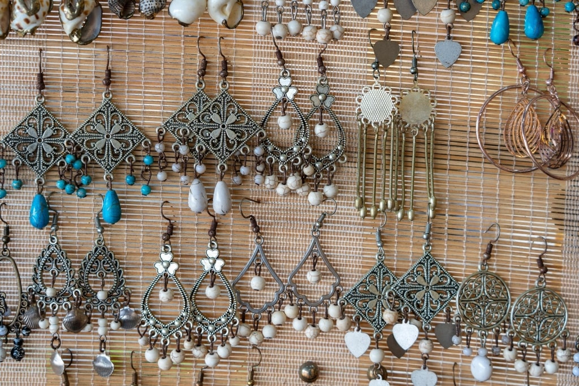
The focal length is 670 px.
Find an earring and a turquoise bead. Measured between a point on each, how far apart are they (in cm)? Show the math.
Earring: pixel (108, 143), depth ~ 29.7 cm
Turquoise bead: pixel (39, 212), depth ~ 29.5 cm
Offset across the image ~ 4.3 cm
Depth offset = 29.7 - 29.5 = 0.2 cm
Total distance = sqrt(offset across the image**2 + depth offset**2) = sqrt(4.3**2 + 0.2**2) = 4.3 cm
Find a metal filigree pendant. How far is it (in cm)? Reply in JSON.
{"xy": [186, 307], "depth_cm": 30.6}
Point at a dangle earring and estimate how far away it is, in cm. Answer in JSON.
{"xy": [411, 125], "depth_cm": 30.1}
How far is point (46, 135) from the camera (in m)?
0.297
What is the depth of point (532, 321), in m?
0.302
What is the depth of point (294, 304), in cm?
30.8
